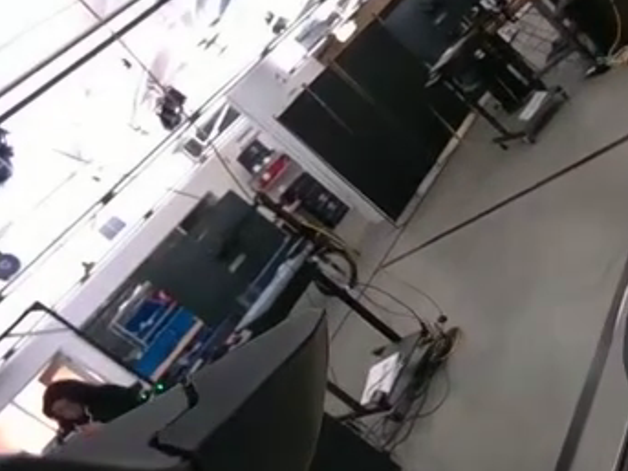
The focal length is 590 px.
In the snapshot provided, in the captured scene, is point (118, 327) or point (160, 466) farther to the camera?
point (118, 327)

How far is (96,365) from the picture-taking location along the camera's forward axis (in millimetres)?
4047

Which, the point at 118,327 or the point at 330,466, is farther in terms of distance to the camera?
the point at 118,327

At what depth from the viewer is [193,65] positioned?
5422 millimetres

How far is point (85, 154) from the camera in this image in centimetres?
497.9

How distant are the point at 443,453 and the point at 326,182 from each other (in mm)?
3475

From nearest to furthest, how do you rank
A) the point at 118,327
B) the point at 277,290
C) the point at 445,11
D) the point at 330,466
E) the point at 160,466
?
1. the point at 160,466
2. the point at 330,466
3. the point at 277,290
4. the point at 118,327
5. the point at 445,11

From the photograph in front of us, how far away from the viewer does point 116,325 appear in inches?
162.54

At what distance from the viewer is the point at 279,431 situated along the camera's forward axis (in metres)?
0.082

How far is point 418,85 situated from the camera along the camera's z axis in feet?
18.325

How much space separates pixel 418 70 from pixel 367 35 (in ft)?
1.892

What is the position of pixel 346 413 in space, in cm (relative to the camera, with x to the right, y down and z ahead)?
(21.4, 109.7, 369.9)

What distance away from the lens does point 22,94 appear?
2.861 metres

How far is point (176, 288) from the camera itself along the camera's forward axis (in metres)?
3.384

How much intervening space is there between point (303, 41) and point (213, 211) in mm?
2650

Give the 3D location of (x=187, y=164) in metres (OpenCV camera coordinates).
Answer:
(-1.039, -0.608, 5.321)

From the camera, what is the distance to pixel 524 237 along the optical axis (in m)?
3.676

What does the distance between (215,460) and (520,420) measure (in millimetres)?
2639

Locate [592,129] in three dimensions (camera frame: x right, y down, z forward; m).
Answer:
(1.975, -0.760, 3.949)

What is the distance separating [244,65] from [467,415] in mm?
3862

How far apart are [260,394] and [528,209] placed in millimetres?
4137

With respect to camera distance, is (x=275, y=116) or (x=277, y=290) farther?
(x=275, y=116)

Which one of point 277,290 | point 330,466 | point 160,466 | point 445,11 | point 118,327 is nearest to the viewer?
point 160,466
